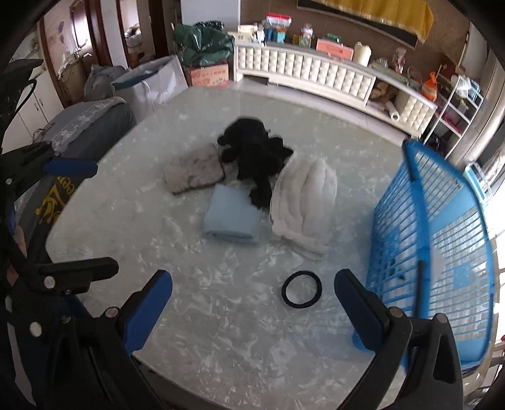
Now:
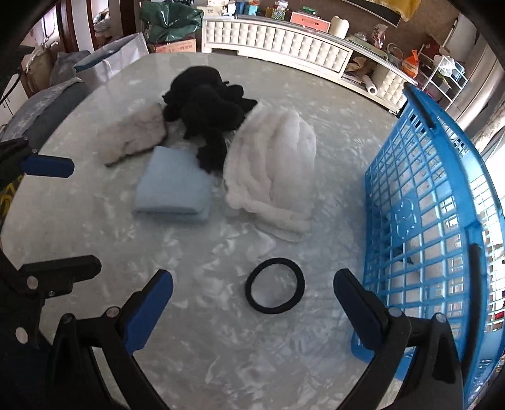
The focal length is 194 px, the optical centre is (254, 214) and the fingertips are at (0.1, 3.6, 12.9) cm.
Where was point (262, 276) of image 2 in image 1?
[293, 283]
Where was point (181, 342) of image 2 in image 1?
[233, 327]
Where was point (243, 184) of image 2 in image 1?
[283, 218]
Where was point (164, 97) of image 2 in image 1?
[218, 141]
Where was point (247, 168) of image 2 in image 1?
[286, 206]
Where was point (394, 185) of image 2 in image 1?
[388, 221]
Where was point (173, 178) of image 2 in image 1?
[233, 210]
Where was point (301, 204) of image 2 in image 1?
[323, 234]
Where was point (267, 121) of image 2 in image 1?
[300, 168]
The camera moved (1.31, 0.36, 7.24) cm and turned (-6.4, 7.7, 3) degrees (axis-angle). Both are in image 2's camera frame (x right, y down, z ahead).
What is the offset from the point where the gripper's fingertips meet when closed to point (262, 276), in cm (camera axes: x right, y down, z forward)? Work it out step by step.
In image 1: (293, 283)
Lens distortion: too large to triangulate
Depth by eye ≈ 14.8 cm
Right of the camera ≈ 0.7 cm
Down from the camera ≈ 4.9 cm
From the fingertips = (right, down, depth) - fingertips = (0.7, 4.9, 14.8) - (0.1, 3.6, 12.9) = (0.6, 1.3, 1.9) cm
Between the fingers? maybe
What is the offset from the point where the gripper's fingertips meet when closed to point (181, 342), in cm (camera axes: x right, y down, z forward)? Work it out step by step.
In image 1: (233, 327)
Lens distortion: too large to triangulate
Depth by eye ≈ 11.7 cm
Right of the camera ≈ -5.5 cm
Down from the camera ≈ 9.8 cm
From the fingertips = (right, down, depth) - fingertips = (-5.5, 9.8, 11.7) - (0.1, 3.6, 12.9) = (-5.6, 6.2, -1.2) cm
Between the fingers? no
